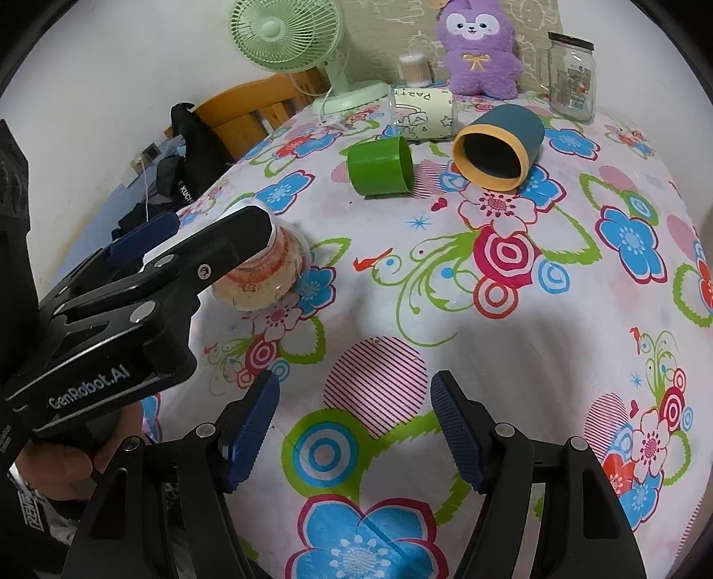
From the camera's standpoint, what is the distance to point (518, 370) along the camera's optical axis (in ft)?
0.415

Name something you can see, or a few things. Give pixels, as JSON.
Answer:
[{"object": "cup", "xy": [263, 274]}]

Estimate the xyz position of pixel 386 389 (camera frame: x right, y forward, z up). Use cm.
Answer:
(1.8, 14.7, -4.6)

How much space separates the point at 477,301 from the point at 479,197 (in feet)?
0.332

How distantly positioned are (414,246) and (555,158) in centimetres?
20.4

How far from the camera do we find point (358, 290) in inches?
7.43

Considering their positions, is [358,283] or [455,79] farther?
[455,79]

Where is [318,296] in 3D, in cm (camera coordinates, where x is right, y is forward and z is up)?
(-2.5, 19.7, 0.6)

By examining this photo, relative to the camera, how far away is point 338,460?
0.132m

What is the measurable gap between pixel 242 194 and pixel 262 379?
325mm

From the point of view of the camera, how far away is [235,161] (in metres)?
0.944

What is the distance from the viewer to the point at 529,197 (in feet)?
0.604

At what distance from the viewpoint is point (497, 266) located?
16.3cm

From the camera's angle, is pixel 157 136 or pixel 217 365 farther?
pixel 157 136

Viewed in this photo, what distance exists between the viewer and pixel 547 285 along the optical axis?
143mm

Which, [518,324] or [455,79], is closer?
[518,324]

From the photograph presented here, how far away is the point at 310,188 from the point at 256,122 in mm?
696

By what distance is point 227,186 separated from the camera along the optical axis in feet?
1.247
